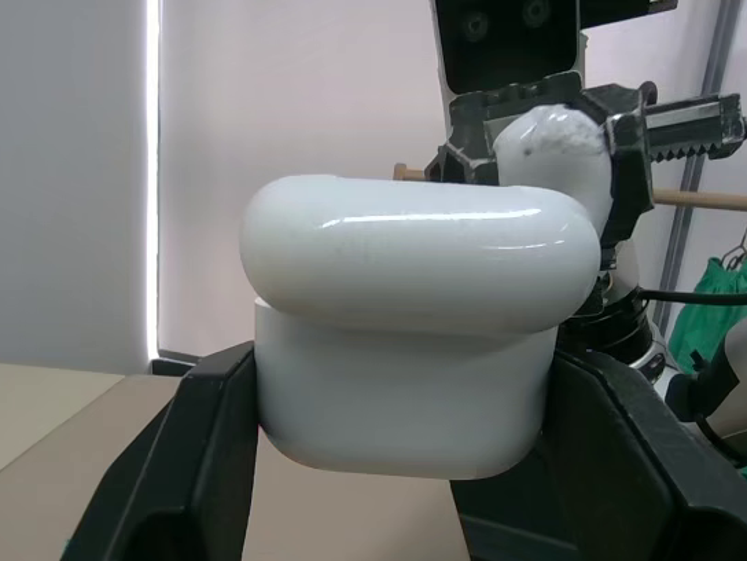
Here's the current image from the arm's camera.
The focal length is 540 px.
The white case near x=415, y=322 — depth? The camera is 0.077 m from the white case near x=415, y=322.
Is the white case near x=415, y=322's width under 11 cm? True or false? True
